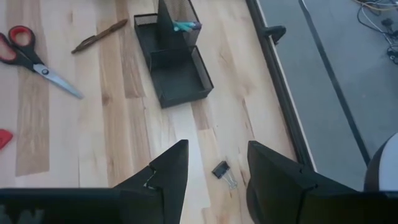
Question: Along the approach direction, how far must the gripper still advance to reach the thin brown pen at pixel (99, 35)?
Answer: 35.5 centimeters from the fingertips.

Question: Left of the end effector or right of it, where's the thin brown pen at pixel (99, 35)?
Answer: Pretty sure it's left.

